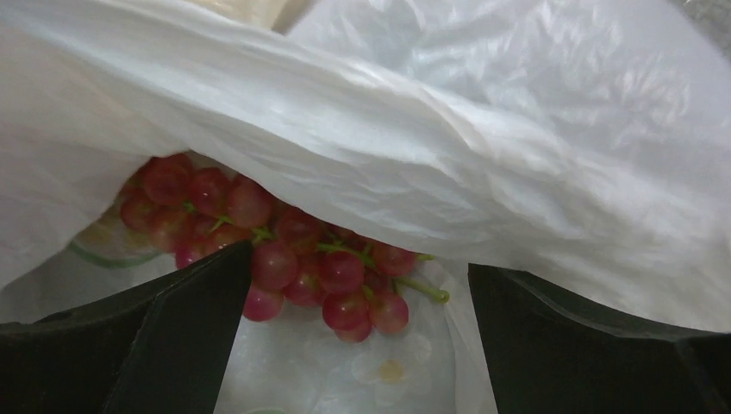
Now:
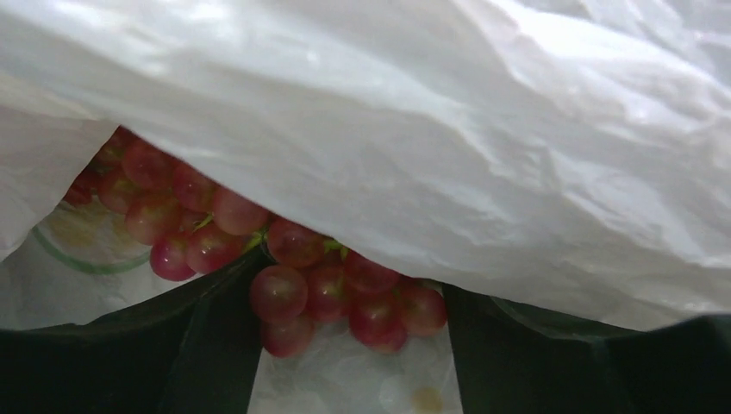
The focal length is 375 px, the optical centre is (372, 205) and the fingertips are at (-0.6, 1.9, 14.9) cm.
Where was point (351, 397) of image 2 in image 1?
[324, 368]
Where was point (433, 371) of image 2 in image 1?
[396, 349]
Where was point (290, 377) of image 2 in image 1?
[268, 347]
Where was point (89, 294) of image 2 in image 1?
[101, 284]
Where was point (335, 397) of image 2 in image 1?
[311, 367]
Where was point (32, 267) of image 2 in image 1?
[53, 266]
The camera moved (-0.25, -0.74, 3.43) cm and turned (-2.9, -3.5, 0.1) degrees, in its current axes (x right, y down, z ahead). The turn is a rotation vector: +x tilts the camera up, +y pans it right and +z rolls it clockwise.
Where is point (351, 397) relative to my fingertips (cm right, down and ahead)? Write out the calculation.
Same point in image 1: (324, 368)
Lens distortion: small
Corrected for the turn = (324, 368) rotated by (2.9, 3.5, -0.1) degrees = (348, 345)
Disparity in y = 345 - 397 = -52 px
Pixels from centre = 345 - 205 = 140 px
Depth = (focal length * move down - pixels from centre * move ahead) / disparity = (375 * (-0.74) - 140 * 3.43) / (-52) = (-277.5 - 480.2) / (-52) = -757.7 / (-52) = 14.6 cm
Right of the camera = (x - centre x) * depth / focal length = (351 - 372) * 14.6 / 375 = -0.8 cm
Down from the camera = (y - centre y) * depth / focal length = (397 - 205) * 14.6 / 375 = 7.5 cm
From the fingertips = (right, down, depth) - fingertips = (-0.8, 7.5, 14.6) - (-0.6, 1.9, 14.9) = (-0.2, 5.6, -0.3) cm
If I closed now, would that point be between the fingertips? no
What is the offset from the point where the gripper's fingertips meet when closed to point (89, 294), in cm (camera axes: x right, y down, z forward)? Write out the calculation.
Same point in image 1: (101, 284)
Lens distortion: small
Corrected for the turn = (101, 284) rotated by (2.9, 3.5, -0.1) degrees = (137, 262)
Disparity in x = 137 - 89 = 48 px
Pixels from centre = 137 - 372 = -235 px
Depth = (focal length * move right - pixels from centre * move ahead) / disparity = (375 * (-0.25) - (-235) * 3.43) / 48 = (-93.75 - (-806.05)) / 48 = 712.3 / 48 = 14.8 cm
Right of the camera: about -11.3 cm
Down from the camera: about 3.6 cm
From the fingertips = (right, down, depth) - fingertips = (-11.3, 3.6, 14.8) - (-0.6, 1.9, 14.9) = (-10.7, 1.7, -0.1) cm
If I closed now, would that point be between the fingertips? no
